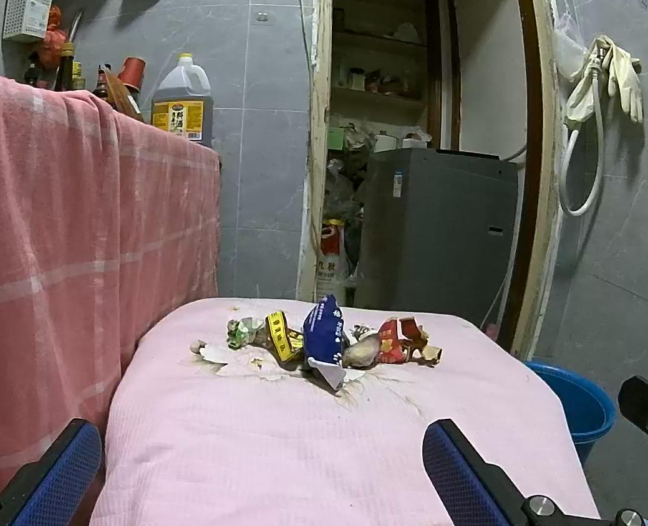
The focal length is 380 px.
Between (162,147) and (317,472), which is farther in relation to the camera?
(162,147)

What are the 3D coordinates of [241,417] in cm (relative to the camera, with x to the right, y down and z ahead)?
(-6.2, 12.0, 27.4)

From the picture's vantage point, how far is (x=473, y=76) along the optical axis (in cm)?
176.0

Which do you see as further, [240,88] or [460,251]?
[460,251]

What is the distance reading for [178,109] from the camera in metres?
0.760

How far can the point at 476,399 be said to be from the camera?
332 mm

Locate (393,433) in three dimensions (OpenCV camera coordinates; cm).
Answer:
(5.7, 12.8, 27.1)

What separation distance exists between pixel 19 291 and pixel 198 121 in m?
0.709

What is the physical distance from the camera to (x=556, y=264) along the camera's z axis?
1.025 meters

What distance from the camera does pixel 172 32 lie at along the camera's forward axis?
792 millimetres

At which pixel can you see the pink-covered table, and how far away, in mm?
[318, 516], 193 mm

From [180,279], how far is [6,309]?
0.426 metres

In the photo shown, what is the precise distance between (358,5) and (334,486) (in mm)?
2518

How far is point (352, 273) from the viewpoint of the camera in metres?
1.956

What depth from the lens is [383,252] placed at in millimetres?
1542

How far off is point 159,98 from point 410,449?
0.838m

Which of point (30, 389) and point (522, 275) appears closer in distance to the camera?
point (30, 389)

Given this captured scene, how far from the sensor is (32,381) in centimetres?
16.8
